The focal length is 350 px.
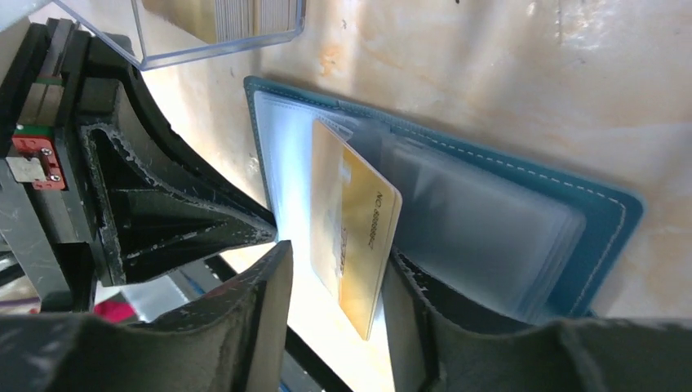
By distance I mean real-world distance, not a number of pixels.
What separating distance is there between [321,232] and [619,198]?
0.369 feet

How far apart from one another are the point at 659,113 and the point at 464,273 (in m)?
0.08

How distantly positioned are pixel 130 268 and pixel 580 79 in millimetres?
186

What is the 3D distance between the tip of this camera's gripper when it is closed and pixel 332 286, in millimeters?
32

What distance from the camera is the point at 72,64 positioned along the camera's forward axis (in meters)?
0.11

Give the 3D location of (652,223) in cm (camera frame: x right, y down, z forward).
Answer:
(7.8, 0.6, 8.8)

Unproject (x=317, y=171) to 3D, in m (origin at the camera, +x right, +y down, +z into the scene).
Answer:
(-0.012, -0.012, 0.151)

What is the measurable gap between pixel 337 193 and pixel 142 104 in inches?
3.25

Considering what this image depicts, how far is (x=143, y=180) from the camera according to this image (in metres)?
0.13

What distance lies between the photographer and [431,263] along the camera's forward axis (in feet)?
0.47

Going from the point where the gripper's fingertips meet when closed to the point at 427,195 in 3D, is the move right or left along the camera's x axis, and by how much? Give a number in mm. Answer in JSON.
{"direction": "right", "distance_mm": 34}

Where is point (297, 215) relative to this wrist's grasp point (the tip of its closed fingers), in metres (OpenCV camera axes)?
(-0.021, -0.012, 0.034)

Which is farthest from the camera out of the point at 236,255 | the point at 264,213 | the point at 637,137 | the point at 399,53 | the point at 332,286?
the point at 236,255

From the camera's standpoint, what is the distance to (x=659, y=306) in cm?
9.5

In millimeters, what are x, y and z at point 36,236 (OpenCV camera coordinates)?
(-101, 12, 114)

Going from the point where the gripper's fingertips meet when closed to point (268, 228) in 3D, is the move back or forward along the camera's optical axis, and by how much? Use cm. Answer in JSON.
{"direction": "forward", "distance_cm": 4.8}

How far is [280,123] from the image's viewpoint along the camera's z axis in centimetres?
16.3

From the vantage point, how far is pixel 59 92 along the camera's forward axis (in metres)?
0.11

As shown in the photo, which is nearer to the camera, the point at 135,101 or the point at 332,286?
the point at 135,101

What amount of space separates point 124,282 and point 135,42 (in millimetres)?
113

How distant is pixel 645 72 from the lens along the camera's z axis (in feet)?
0.26

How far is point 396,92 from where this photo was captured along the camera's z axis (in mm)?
123

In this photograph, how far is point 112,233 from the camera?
0.14 metres

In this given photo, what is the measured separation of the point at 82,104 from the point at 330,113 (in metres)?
0.08

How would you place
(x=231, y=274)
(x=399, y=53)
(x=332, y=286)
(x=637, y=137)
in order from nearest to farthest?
(x=637, y=137), (x=399, y=53), (x=332, y=286), (x=231, y=274)

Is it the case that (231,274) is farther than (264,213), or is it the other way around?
(231,274)

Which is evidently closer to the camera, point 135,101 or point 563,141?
point 563,141
